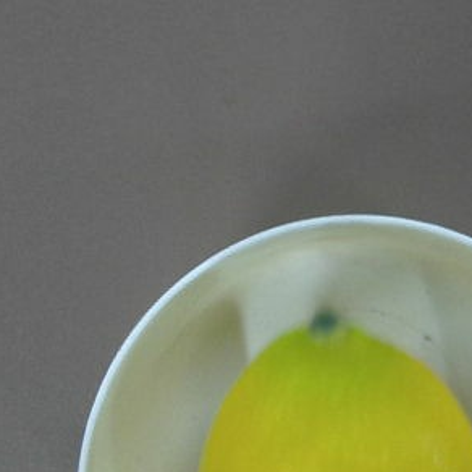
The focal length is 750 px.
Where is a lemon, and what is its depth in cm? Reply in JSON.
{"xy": [345, 430], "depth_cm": 15.7}
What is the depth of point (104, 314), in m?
0.207
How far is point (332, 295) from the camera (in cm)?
19.3
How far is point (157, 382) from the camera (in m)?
0.180
